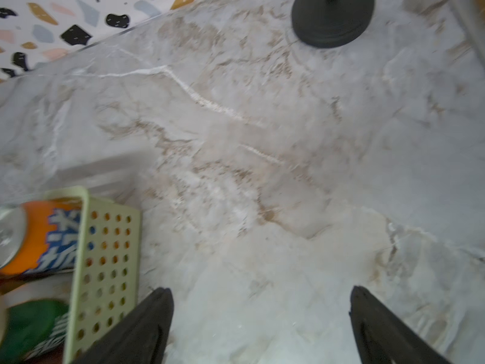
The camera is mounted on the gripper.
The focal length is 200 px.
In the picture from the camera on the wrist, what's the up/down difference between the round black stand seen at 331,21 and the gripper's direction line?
14.4cm up
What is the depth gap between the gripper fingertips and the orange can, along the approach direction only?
7.4cm
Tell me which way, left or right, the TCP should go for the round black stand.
right
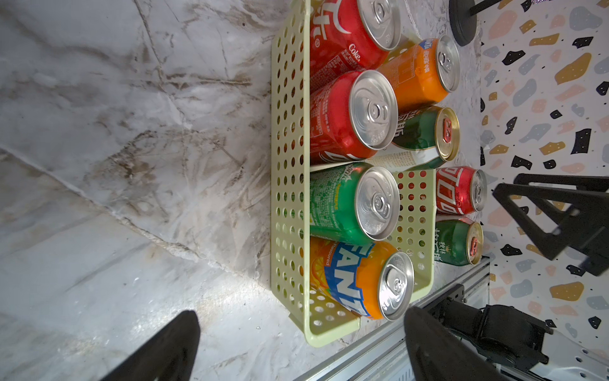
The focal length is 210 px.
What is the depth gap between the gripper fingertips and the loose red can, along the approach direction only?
19.5cm
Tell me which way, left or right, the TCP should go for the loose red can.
right
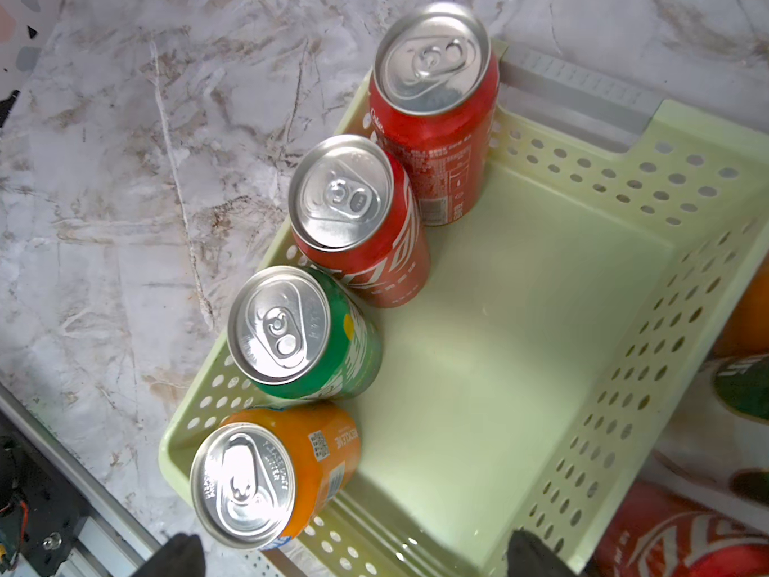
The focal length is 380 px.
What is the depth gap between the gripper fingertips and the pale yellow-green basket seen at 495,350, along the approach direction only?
16.8cm
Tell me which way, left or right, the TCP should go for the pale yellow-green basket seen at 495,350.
right
